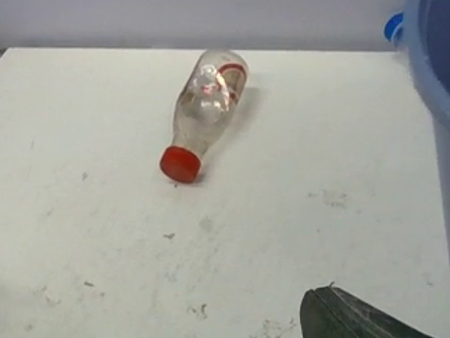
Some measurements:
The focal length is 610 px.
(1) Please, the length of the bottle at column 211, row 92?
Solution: 152 millimetres
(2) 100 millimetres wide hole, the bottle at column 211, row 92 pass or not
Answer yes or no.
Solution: yes
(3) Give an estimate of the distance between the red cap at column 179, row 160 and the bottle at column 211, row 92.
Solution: 85 millimetres
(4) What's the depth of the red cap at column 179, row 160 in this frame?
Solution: 611 millimetres
